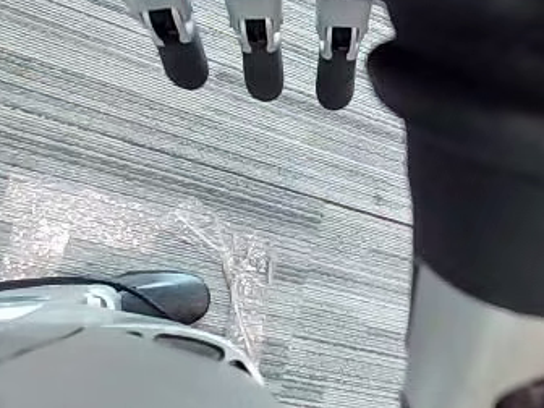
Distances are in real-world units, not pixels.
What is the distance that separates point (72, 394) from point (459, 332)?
0.345ft

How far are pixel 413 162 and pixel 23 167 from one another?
0.572m

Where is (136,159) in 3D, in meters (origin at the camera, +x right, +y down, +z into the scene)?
(-0.154, -0.052, 0.580)

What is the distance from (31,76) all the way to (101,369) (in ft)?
1.650

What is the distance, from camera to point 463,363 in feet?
0.214

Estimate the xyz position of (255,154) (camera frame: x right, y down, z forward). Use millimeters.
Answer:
(-20, -62, 613)

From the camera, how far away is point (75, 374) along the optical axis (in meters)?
0.139

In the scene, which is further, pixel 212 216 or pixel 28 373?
pixel 212 216

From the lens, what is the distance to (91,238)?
0.569m

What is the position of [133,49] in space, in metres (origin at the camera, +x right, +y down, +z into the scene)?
(-0.159, -0.180, 0.582)

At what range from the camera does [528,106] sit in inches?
1.73

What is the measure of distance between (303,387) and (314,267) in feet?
0.495

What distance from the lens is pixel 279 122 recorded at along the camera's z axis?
2.037ft

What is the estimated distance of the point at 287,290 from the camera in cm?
62.2

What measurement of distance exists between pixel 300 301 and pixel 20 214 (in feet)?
1.091

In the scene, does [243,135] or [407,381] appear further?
[243,135]

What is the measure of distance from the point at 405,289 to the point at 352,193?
0.506 feet

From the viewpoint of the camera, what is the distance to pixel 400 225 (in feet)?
2.176

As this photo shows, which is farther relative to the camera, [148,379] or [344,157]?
[344,157]

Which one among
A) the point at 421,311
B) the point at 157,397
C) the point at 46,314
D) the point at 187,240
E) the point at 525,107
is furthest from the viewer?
the point at 187,240

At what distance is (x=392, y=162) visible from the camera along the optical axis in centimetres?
66.1

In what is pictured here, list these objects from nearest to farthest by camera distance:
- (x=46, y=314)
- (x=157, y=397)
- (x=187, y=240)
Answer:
(x=157, y=397), (x=46, y=314), (x=187, y=240)

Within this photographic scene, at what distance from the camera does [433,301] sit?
6.5 centimetres
